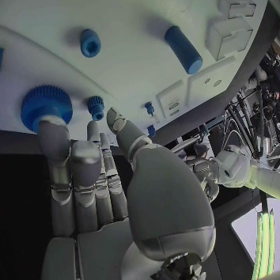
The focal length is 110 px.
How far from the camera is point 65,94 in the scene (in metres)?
0.095

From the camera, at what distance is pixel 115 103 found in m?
0.157

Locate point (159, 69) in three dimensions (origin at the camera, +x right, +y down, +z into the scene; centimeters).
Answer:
(2.5, -7.2, 12.5)

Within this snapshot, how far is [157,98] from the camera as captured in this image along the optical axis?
0.195 m

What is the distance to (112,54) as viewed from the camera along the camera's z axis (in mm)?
82

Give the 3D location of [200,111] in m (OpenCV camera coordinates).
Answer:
(0.237, -0.096, 0.383)

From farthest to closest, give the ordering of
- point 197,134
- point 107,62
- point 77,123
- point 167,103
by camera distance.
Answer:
point 197,134, point 167,103, point 77,123, point 107,62

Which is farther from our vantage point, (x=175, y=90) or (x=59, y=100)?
(x=175, y=90)

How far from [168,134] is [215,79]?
0.306m

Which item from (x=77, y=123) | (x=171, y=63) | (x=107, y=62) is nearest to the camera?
(x=107, y=62)

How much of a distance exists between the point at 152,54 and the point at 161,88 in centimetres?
7.6

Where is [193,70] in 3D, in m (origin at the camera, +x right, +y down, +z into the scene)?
(0.044, -0.047, 0.078)

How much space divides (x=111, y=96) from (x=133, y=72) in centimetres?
4.5

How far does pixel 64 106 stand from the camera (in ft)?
0.318

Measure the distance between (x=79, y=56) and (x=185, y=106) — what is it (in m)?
0.260

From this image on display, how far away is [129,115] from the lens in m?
0.205

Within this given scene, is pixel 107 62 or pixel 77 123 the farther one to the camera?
pixel 77 123

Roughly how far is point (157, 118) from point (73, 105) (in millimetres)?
181

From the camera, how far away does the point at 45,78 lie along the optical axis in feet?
0.231

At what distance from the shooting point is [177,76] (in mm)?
157

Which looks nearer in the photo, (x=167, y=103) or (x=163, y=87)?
(x=163, y=87)

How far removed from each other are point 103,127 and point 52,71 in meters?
0.126

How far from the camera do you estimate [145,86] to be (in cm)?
15.1
